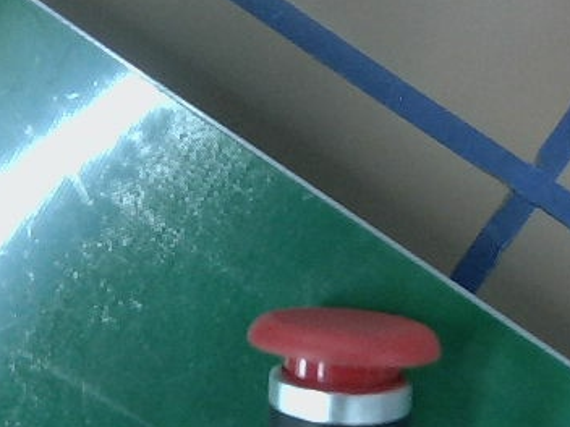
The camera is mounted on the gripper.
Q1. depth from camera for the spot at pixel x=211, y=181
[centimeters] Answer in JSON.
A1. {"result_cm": 17.9}

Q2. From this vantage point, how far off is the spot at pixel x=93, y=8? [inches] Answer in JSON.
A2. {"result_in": 10.3}

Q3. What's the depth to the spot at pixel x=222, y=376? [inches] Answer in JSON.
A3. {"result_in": 6.9}

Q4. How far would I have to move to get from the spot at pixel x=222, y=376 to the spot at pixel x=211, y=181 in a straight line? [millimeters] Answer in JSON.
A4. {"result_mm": 46}

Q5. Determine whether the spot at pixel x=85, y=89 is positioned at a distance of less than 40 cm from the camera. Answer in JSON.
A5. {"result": true}

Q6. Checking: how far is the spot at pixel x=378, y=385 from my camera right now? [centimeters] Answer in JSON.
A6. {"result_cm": 15.8}

